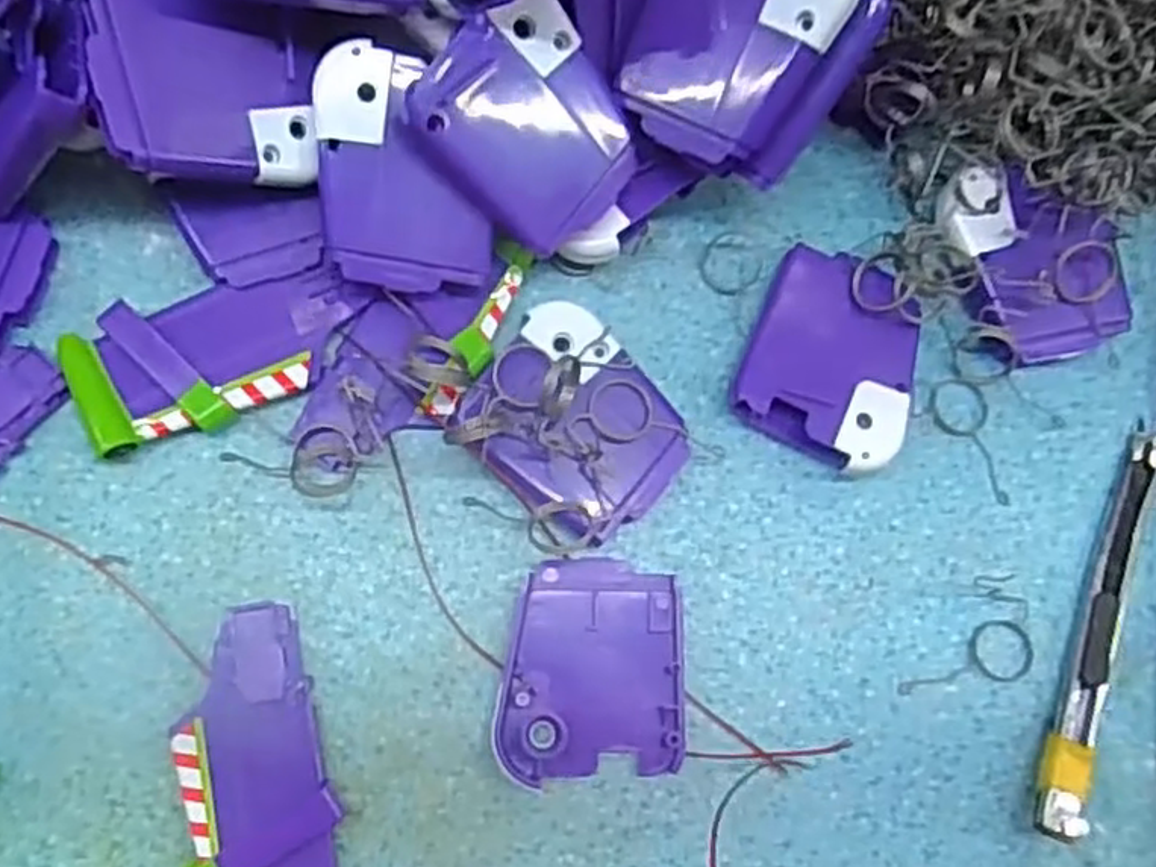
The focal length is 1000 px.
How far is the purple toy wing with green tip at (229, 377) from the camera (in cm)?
28.3
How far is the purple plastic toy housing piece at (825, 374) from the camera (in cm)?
30.1
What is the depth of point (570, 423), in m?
0.281
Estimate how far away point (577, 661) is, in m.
0.281
